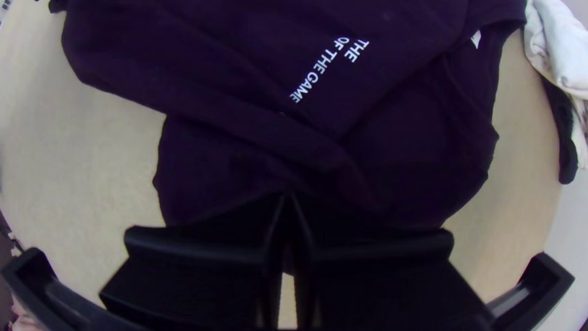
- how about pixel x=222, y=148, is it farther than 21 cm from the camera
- no
